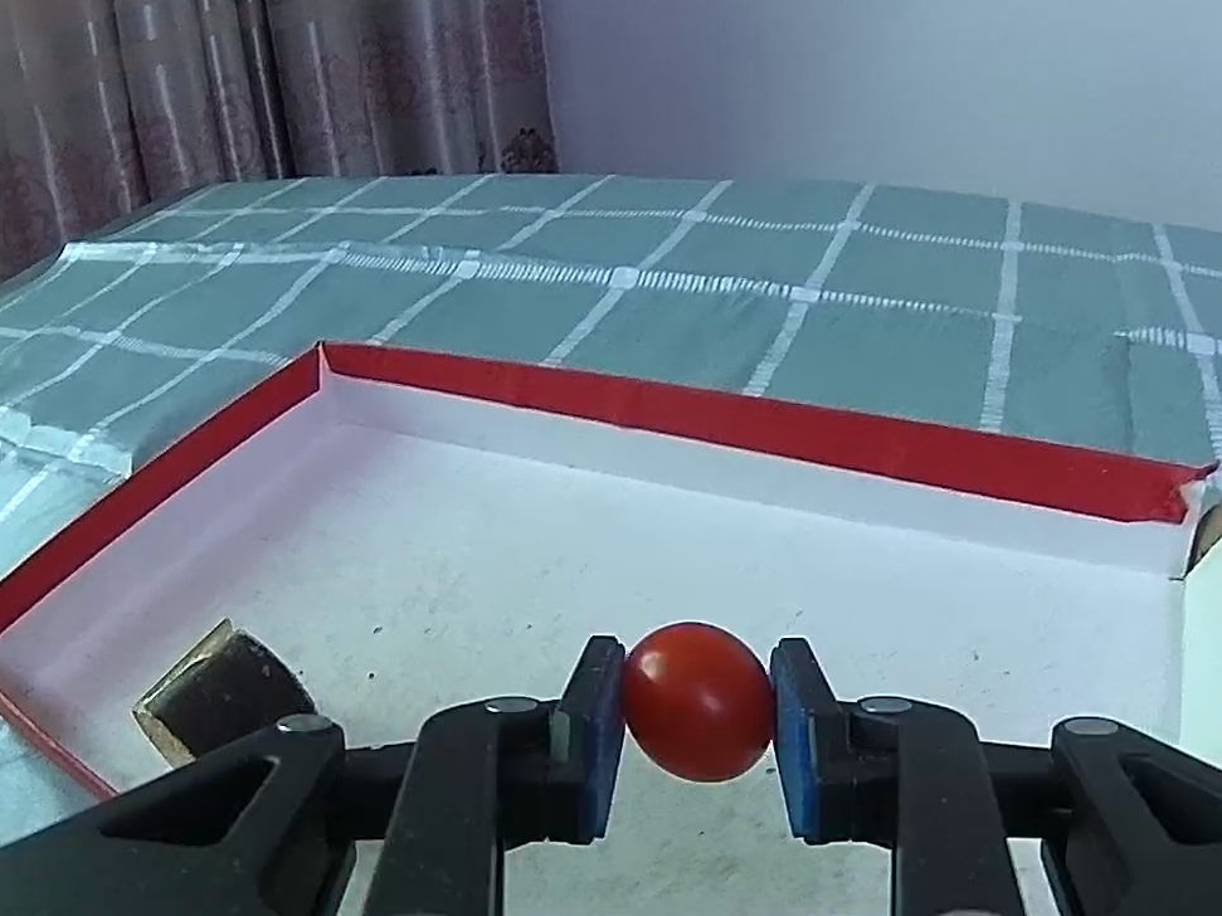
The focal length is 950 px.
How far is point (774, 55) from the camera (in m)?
1.097
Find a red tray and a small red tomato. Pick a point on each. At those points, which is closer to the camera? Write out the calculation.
Red tray: pixel (745, 423), depth ≈ 28.5 cm
Small red tomato: pixel (697, 715), depth ≈ 11.9 cm
Compare the depths: 11.9 < 28.5
Closer: small red tomato
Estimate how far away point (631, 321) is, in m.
0.416
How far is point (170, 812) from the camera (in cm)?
6.9
